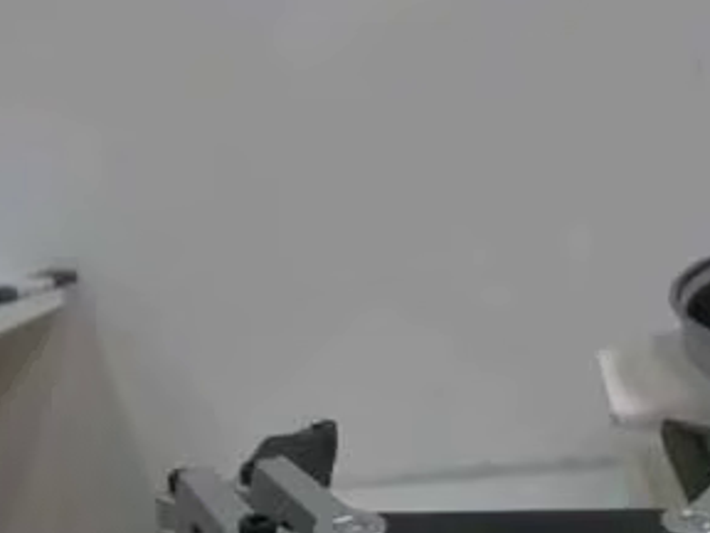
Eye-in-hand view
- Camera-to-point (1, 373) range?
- Approximately 77.7 cm
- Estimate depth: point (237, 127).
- Approximately 68.5 cm
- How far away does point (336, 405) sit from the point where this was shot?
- Approximately 71.9 cm
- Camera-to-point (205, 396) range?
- Approximately 74.1 cm
